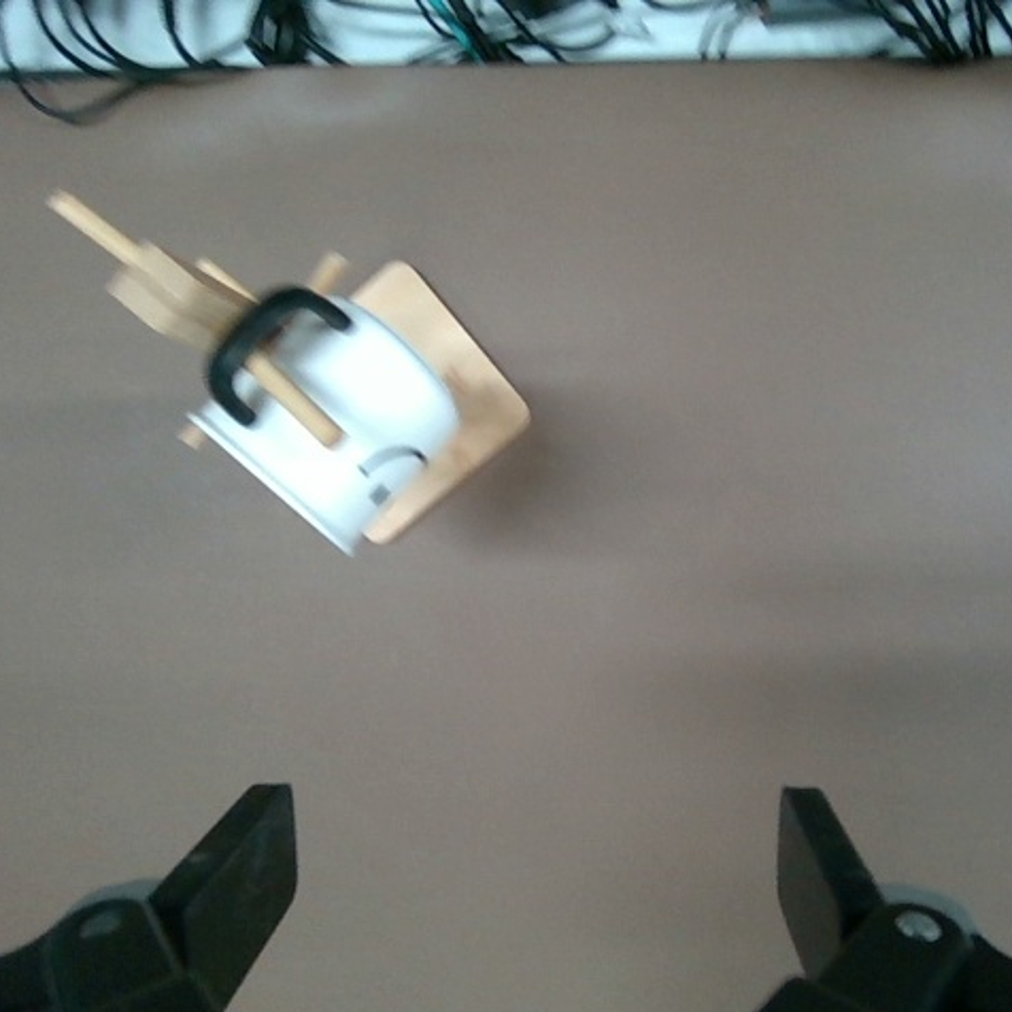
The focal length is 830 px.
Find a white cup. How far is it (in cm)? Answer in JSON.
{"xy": [377, 388], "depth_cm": 35.9}
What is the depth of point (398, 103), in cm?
64.4
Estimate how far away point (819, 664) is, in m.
0.637
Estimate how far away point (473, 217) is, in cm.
64.3
